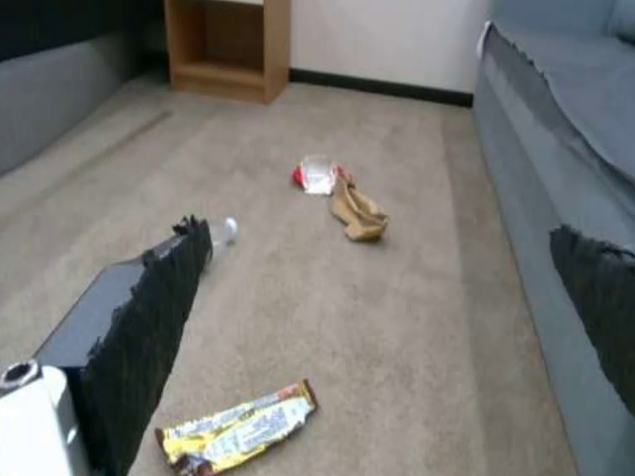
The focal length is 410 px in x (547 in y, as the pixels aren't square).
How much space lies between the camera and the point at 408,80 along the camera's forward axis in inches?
69.36

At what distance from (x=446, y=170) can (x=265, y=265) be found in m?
0.66

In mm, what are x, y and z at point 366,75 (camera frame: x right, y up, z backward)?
(220, 537, -1793)

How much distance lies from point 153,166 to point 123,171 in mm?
73

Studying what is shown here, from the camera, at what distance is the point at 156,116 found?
1.42 metres

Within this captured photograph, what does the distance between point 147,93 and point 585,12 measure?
62.66 inches

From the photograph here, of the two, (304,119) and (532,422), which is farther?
(304,119)

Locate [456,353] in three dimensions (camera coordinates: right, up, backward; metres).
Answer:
(0.232, -0.144, -0.666)

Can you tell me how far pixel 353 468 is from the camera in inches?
20.19

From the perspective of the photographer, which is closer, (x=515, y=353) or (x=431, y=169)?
(x=515, y=353)

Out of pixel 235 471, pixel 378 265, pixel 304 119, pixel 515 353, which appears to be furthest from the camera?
pixel 304 119

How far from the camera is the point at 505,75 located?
1.02 m

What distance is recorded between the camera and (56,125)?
1202 mm

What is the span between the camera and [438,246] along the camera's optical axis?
90.5 centimetres

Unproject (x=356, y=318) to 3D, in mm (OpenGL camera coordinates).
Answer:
(70, -105, -720)

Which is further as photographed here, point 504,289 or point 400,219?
point 400,219

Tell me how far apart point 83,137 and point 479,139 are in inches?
50.02

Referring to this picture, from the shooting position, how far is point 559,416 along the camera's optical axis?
575mm

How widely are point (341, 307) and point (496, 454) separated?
30.9 centimetres

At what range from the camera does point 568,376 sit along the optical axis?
1.819 feet

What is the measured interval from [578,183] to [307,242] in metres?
0.52

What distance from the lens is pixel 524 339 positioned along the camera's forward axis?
0.69 metres

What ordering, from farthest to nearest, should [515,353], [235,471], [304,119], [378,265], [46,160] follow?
1. [304,119]
2. [46,160]
3. [378,265]
4. [515,353]
5. [235,471]
